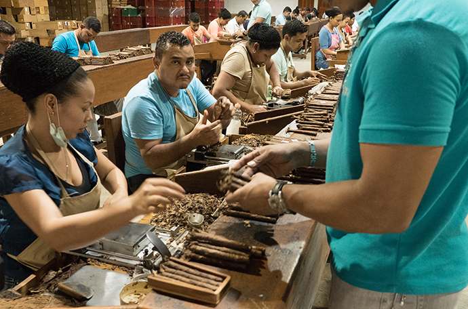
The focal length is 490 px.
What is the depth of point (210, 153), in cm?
202.2
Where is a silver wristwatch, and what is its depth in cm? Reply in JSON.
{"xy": [278, 198], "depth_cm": 101.6}
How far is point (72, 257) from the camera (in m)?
1.356
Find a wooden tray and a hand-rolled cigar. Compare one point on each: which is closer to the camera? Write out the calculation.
Wooden tray: pixel (188, 287), depth ≈ 101.8 cm
Hand-rolled cigar: pixel (213, 261), depth ≈ 113.7 cm
Depths: 101.8 < 113.7
Closer to the camera: wooden tray
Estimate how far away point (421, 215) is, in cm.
95.3
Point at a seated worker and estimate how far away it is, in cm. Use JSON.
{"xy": [169, 112], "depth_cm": 219.3}
